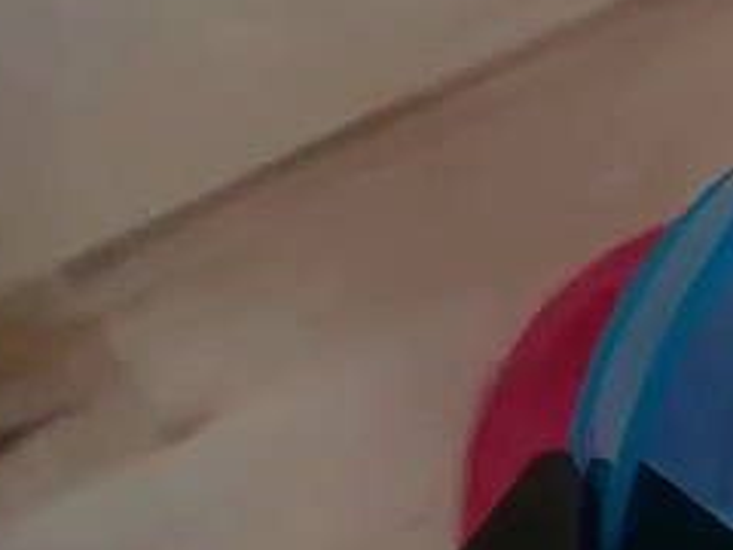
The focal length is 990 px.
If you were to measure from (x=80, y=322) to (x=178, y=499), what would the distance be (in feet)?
0.150

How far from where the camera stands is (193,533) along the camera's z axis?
0.233 meters

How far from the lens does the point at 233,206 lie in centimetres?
22.3

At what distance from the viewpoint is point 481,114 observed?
218 millimetres

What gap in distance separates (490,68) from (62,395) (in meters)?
0.119

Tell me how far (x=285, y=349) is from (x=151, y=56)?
0.225 ft

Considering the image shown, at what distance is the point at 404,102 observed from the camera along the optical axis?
0.715 ft

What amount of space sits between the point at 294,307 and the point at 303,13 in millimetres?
63

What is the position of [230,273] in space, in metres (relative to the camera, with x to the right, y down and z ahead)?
(-0.029, 0.000, 0.225)

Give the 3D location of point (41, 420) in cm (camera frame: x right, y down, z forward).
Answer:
(-7.2, 3.3, 23.1)

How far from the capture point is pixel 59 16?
0.219m

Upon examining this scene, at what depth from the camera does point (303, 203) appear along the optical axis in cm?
22.2

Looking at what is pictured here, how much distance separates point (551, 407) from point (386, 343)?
4.1cm

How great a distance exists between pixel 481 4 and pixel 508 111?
0.92 inches

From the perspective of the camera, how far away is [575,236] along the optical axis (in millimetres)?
220

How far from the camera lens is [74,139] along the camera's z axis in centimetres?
22.2

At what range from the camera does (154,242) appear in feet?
0.736

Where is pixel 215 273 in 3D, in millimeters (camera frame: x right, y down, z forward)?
(-32, 0, 225)
